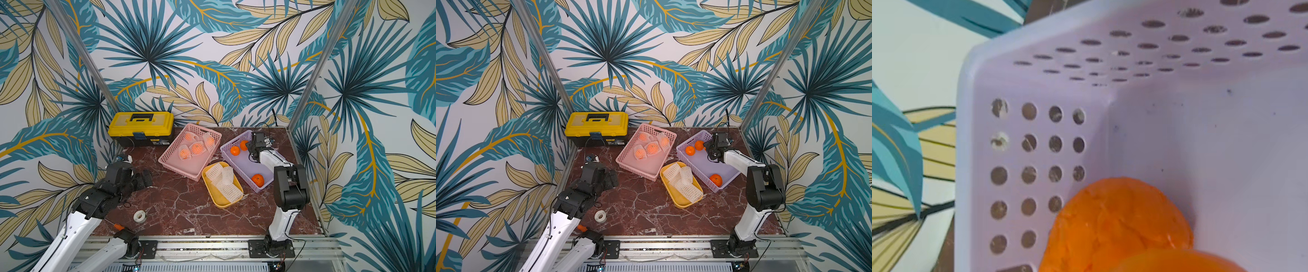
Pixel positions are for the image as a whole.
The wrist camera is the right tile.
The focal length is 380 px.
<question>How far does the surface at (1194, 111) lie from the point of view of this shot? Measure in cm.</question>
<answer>18.4 cm</answer>
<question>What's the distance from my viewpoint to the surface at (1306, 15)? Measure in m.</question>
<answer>0.103 m</answer>
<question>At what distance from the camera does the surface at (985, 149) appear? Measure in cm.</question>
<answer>18.7 cm</answer>
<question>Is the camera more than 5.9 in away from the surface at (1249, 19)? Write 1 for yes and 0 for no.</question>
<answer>0</answer>
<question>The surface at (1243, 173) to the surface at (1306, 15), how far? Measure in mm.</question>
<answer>76 mm</answer>
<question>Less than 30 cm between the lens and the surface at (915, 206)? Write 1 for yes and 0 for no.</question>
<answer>0</answer>
